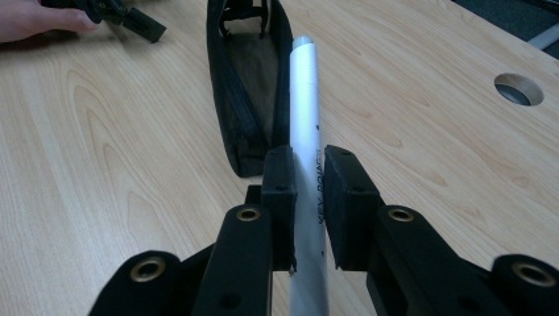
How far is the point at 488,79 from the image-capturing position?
0.32 meters

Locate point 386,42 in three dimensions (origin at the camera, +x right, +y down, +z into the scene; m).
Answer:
(0.132, -0.140, 0.348)

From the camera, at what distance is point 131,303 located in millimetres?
51

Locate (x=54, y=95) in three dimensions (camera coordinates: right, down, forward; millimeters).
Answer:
(-227, -63, 288)

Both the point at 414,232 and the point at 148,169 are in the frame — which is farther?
the point at 148,169

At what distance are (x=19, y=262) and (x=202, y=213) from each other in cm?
13.1

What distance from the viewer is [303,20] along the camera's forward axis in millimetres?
367

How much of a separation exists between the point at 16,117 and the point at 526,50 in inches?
22.35

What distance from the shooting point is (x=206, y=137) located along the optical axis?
26.7 centimetres

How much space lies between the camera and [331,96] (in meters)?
0.30

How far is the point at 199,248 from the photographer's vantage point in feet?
0.70

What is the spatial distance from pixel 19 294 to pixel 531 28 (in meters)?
1.95

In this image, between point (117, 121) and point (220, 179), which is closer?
point (220, 179)

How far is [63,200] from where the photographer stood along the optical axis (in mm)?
229

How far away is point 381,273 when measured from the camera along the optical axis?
0.07 metres

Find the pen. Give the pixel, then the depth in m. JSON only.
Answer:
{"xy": [306, 132], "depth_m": 0.114}

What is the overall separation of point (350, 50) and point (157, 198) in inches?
10.42

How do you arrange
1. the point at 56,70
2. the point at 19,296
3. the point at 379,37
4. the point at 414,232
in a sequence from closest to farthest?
the point at 414,232, the point at 19,296, the point at 56,70, the point at 379,37
